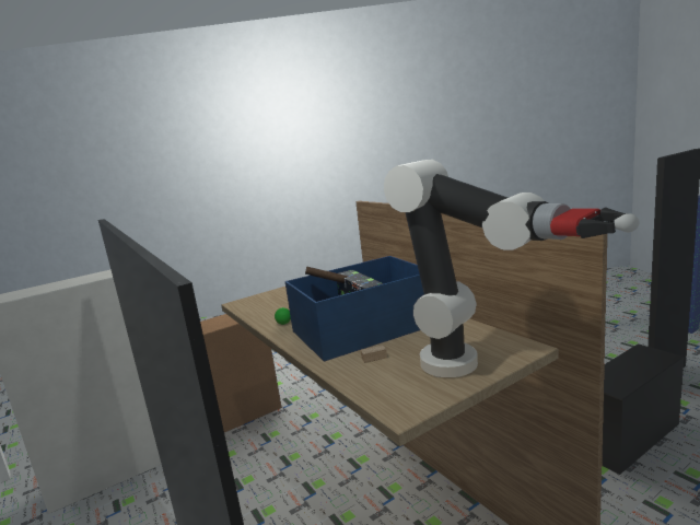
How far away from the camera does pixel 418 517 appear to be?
1852mm

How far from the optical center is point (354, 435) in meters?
2.410

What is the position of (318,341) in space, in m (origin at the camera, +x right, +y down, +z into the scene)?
(-0.085, 0.215, 1.264)

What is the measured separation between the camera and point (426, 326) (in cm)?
110.6

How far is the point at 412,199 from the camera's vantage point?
1033mm

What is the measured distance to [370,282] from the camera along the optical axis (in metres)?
1.351

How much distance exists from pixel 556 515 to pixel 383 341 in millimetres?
885

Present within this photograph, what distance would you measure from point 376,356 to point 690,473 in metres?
1.611

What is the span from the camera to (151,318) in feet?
3.180

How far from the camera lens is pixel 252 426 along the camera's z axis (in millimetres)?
2605

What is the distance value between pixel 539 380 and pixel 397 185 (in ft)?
2.799

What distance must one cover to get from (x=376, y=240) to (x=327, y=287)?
60.9cm

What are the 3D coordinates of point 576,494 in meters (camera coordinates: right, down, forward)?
(0.712, 0.729, 1.463)

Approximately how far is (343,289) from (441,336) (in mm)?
438

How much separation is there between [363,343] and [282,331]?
319mm

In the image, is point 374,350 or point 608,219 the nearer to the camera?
point 608,219

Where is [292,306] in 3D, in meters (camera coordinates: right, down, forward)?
(-0.176, 0.136, 1.429)

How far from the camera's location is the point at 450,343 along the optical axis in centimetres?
110.6

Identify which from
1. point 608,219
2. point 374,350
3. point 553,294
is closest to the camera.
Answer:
point 608,219

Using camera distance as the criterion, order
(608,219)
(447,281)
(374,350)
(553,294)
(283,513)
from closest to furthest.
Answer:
(608,219), (447,281), (374,350), (553,294), (283,513)

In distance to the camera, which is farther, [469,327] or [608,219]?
[469,327]

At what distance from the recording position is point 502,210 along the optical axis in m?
0.985

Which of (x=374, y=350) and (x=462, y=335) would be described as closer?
(x=462, y=335)
